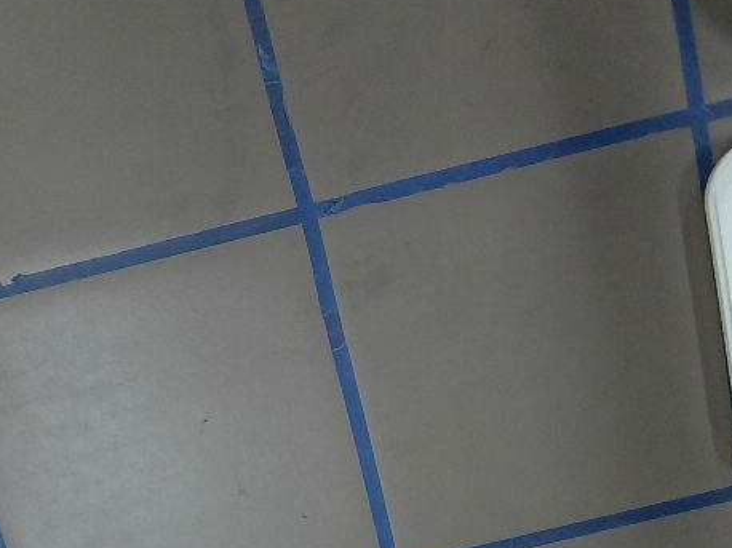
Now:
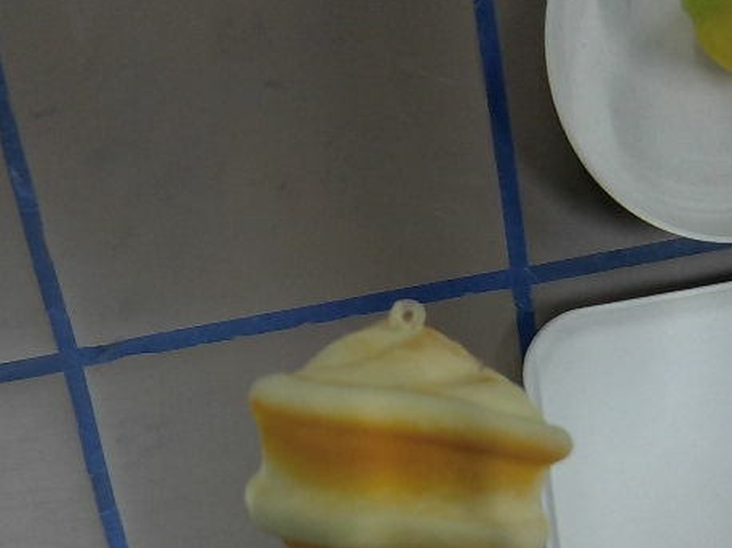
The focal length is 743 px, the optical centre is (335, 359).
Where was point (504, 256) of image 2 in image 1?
[682, 96]
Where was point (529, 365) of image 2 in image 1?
[710, 197]
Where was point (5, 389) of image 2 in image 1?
[253, 241]
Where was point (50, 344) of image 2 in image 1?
[290, 200]
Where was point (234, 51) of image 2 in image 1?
out of view
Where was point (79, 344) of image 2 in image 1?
[314, 198]
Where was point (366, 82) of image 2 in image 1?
out of view
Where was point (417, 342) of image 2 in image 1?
moved
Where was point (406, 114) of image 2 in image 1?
out of view
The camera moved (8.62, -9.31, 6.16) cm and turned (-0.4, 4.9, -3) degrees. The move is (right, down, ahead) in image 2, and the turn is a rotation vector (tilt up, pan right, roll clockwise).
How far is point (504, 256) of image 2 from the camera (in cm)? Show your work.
Match in image 1: (682, 96)
Lens distortion: small
Without the rotation = (682, 96) rotated by (0.4, -4.9, 3) degrees = (621, 116)
Parallax in y = 116 - 256 = -140 px
Pixels from centre = 116 - 359 = -243 px
Depth = (focal length * move down - pixels from centre * move ahead) / parallax = (743 * (-9.31) - (-243) * 6.16) / (-140) = (-6917.33 - (-1496.88)) / (-140) = -5420.45 / (-140) = 38.7 cm
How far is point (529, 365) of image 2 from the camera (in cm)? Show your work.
Match in image 1: (710, 197)
Lens distortion: small
Without the rotation = (710, 197) rotated by (0.4, -4.9, 3) degrees = (642, 215)
Parallax in y = 215 - 365 = -150 px
Pixels from centre = 215 - 359 = -144 px
Depth = (focal length * move down - pixels from centre * move ahead) / parallax = (743 * (-9.31) - (-144) * 6.16) / (-150) = (-6917.33 - (-887.04)) / (-150) = -6030.29 / (-150) = 40.2 cm
